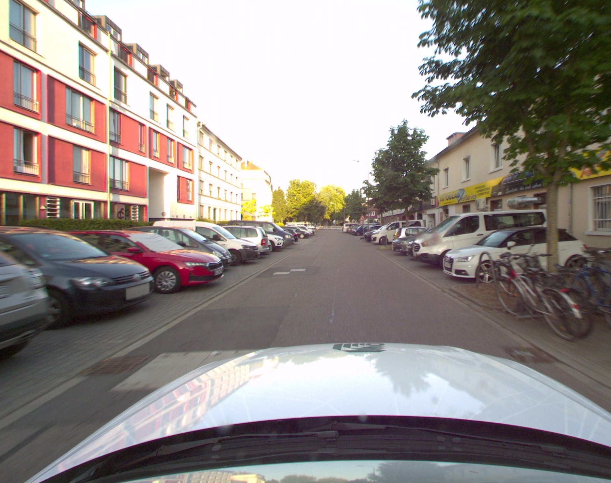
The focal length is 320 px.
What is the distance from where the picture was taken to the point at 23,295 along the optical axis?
13.4 feet

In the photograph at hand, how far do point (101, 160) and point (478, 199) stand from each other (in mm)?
26532

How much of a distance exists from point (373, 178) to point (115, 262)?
3082cm

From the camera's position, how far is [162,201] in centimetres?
3396

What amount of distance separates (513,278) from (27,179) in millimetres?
23925

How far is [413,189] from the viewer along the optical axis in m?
18.8

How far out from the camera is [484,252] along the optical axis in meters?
6.50

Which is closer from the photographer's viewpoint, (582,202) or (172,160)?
(582,202)

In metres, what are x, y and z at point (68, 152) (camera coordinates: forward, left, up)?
(22.25, 14.59, 5.57)

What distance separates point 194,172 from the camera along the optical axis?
39.3 meters

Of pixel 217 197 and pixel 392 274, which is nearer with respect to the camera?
pixel 392 274

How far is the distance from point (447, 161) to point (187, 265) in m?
24.0

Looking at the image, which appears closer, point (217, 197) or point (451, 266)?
point (451, 266)

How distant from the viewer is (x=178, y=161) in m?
35.6

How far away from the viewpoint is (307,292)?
306 inches

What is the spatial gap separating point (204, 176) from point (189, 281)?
3699 centimetres

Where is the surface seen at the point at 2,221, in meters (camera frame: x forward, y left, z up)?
(22.08, 17.81, 1.28)

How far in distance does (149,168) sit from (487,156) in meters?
28.0

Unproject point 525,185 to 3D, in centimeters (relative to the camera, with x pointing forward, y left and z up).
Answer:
(678, -527, 131)

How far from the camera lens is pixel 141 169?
2939 cm

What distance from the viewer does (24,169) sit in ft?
64.7

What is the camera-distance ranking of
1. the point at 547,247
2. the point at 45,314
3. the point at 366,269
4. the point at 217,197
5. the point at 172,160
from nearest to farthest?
the point at 45,314, the point at 547,247, the point at 366,269, the point at 172,160, the point at 217,197

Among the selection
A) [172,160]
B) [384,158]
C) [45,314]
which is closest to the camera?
[45,314]
